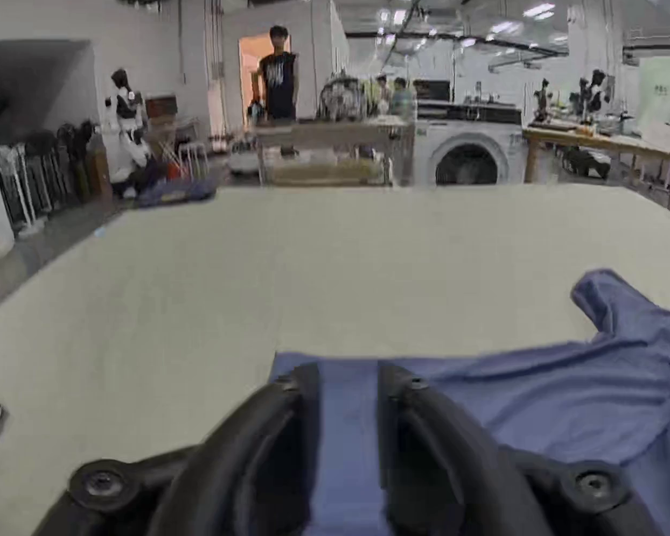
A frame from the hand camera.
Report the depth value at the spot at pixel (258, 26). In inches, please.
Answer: 188.1 in
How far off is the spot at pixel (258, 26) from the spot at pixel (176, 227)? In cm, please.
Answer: 635.6 cm
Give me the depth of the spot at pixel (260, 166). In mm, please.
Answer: 1762 mm
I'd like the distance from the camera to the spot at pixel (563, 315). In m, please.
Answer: 0.387 m
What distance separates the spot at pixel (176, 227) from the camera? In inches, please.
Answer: 28.2 in
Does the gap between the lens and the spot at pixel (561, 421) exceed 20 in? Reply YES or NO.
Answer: NO
